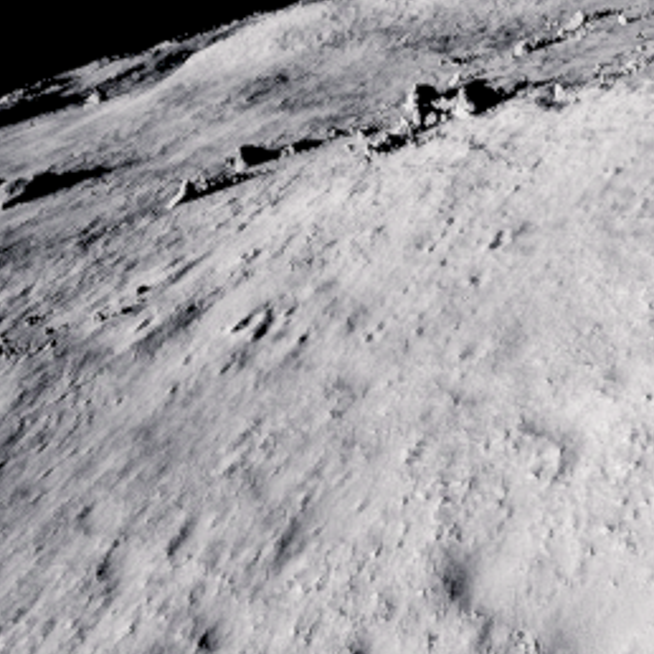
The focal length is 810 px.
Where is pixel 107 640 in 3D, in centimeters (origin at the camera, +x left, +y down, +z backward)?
(239, 346, -978)

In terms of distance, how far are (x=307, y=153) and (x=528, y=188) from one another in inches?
1094

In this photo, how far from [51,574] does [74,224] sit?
40.3 meters

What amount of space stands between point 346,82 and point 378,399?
207 feet

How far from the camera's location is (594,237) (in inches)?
507

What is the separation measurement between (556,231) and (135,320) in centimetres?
1241

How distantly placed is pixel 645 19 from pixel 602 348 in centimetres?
4325

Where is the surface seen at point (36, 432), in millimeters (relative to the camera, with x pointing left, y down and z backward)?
(5686, 2016, -17306)

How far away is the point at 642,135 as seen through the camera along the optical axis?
52.8 ft

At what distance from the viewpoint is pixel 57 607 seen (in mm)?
10946

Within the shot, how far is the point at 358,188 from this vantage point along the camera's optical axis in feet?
85.0

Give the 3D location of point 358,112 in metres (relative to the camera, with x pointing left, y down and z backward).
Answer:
(-2.25, -14.29, -52.78)

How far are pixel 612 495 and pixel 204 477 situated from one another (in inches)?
253

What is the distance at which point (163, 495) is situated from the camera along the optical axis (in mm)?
12331

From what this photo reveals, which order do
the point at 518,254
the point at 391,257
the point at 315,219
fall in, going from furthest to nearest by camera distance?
the point at 315,219
the point at 391,257
the point at 518,254

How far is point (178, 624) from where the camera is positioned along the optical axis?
940cm

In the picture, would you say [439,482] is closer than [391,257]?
Yes

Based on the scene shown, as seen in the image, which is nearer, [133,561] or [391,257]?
[133,561]

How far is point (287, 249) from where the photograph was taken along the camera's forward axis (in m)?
22.4

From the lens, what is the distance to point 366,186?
2573cm

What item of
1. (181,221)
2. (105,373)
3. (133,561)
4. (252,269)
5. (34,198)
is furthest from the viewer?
(34,198)

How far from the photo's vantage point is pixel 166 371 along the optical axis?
17375 millimetres

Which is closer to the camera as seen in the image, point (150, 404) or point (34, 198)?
point (150, 404)
